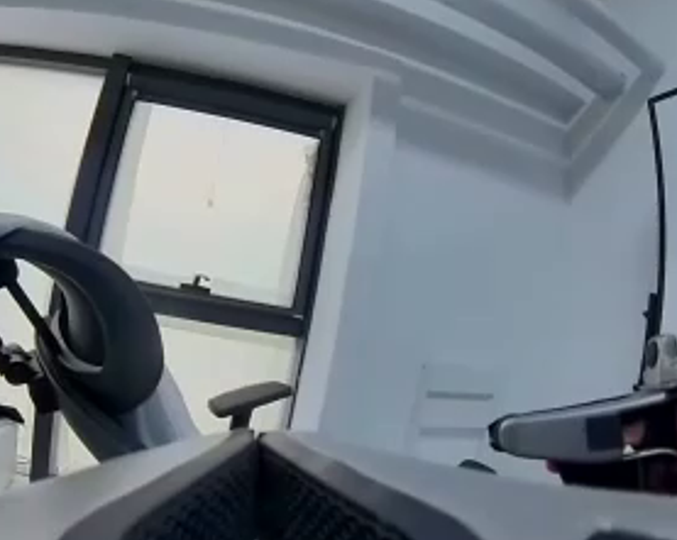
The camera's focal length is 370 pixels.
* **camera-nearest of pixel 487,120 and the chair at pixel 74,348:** The chair at pixel 74,348
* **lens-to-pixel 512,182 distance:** 150cm
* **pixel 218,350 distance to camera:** 134cm
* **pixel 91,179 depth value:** 111cm
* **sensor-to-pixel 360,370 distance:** 120cm
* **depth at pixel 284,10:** 116cm
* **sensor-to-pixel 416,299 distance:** 130cm
